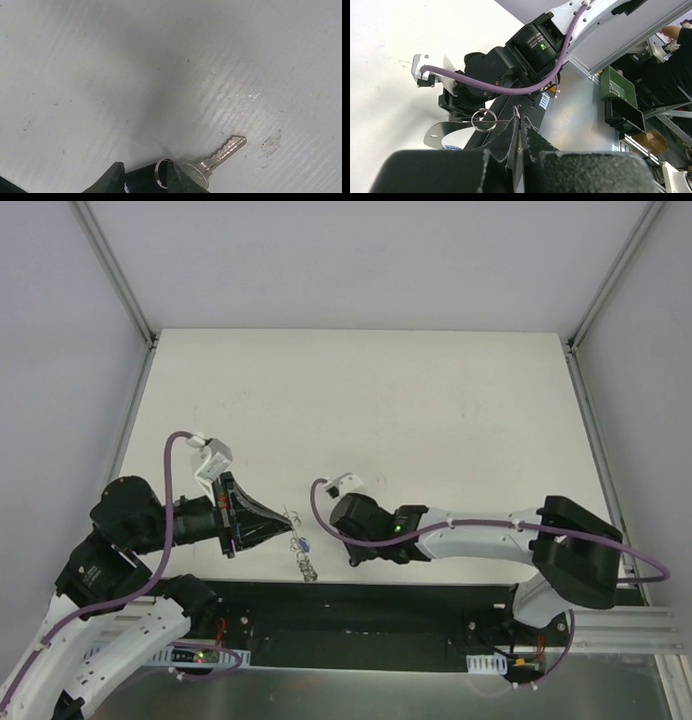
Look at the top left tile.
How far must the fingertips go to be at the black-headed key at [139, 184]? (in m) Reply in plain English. Looks like 0.022 m.
